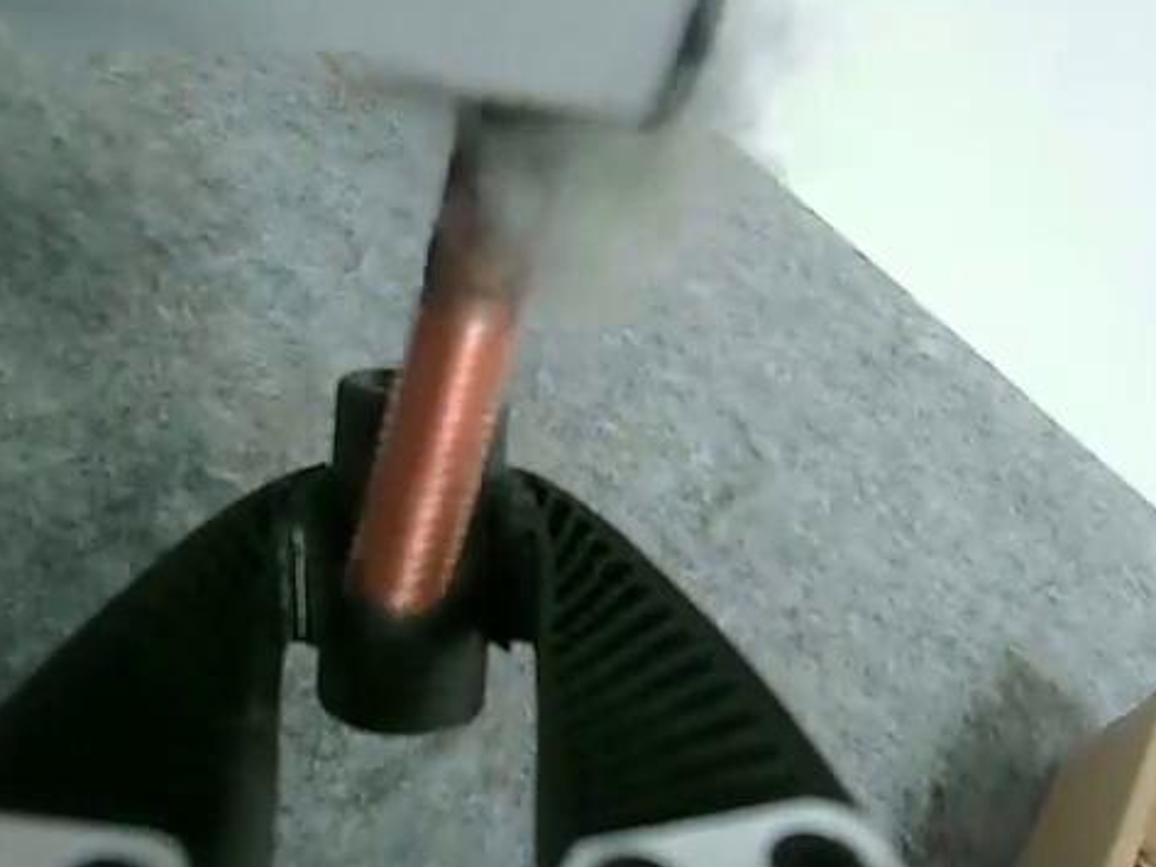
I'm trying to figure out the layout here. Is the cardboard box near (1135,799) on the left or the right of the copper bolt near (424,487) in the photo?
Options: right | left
right
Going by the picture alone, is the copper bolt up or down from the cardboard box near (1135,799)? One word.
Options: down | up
up
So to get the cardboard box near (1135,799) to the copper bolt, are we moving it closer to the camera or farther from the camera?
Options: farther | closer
closer
